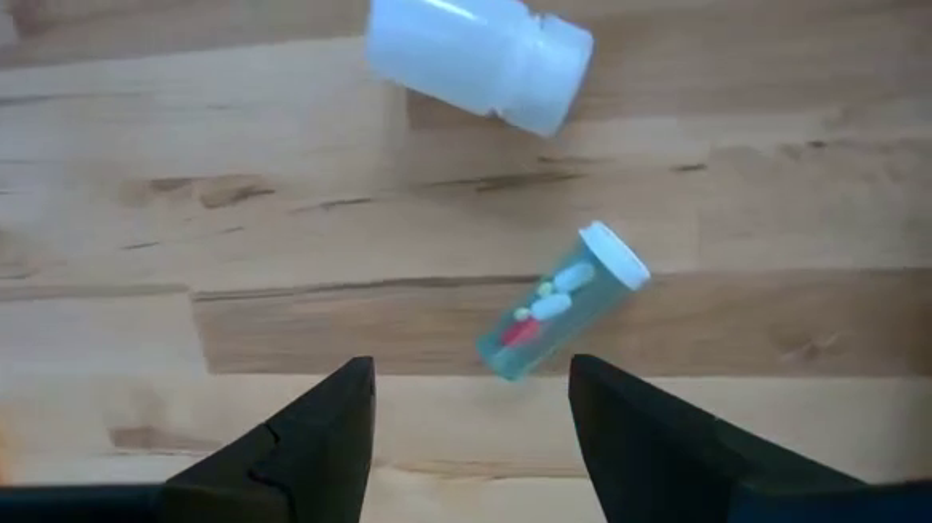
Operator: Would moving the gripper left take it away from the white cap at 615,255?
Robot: yes
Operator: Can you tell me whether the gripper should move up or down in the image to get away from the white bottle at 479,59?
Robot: down
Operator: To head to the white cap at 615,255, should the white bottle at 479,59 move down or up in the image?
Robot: down
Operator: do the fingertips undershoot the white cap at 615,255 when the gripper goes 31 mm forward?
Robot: yes
